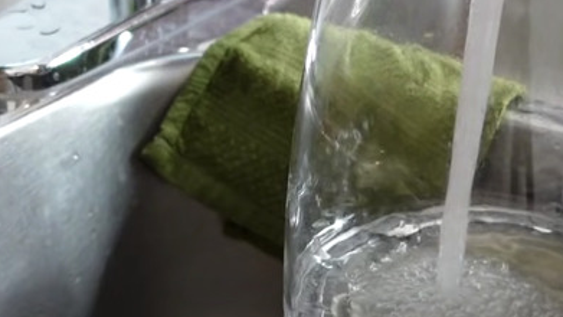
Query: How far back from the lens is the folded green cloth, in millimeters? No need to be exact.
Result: It's 725 mm away.
